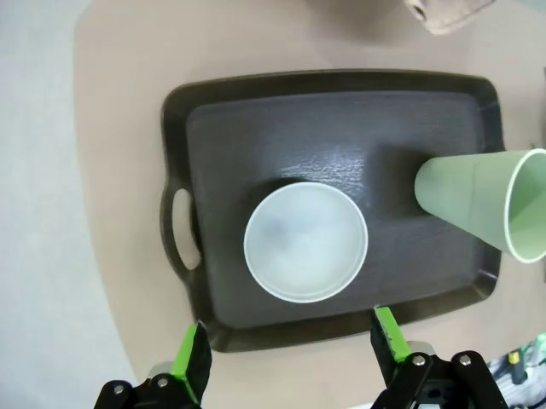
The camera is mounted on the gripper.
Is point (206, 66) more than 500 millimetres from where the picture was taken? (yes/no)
no
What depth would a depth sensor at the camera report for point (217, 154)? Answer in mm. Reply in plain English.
Point (217, 154) appears at a camera distance of 312 millimetres.
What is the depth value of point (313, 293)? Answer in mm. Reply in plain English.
From the viewpoint of this photo, point (313, 293) is 315 millimetres away.
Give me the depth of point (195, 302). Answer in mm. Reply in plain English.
Measured from the camera, point (195, 302) is 337 millimetres away.
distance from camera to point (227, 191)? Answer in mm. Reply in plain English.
The distance from the camera to point (227, 191) is 320 millimetres.
